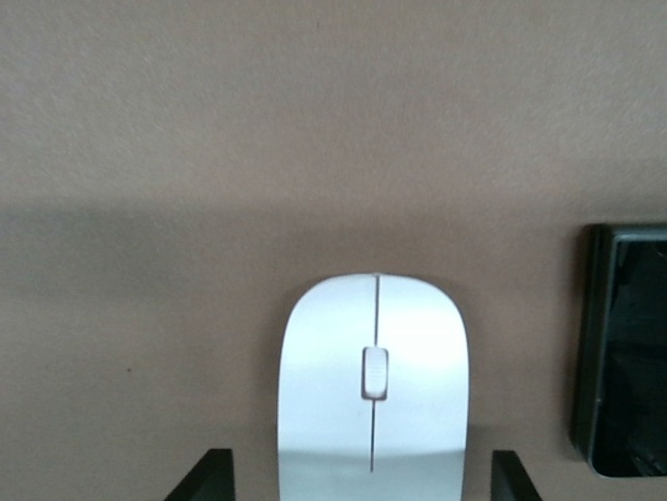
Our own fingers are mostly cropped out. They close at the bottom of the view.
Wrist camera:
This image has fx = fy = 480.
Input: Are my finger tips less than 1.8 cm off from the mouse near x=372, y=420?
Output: No.
